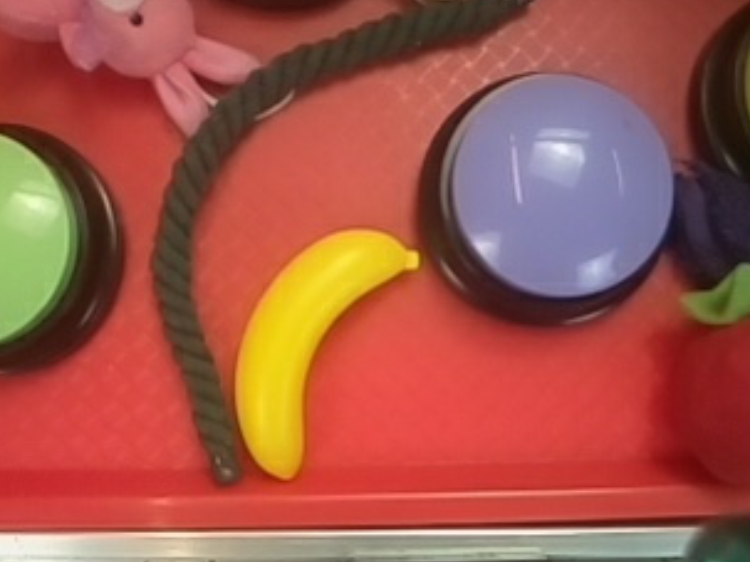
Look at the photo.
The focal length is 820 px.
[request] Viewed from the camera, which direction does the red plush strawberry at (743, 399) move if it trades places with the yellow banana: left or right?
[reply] left
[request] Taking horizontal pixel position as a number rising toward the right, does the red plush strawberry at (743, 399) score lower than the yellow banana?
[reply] no
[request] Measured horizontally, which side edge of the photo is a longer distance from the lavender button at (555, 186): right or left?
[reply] left
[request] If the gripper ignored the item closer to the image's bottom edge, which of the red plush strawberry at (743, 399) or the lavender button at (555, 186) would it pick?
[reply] the lavender button
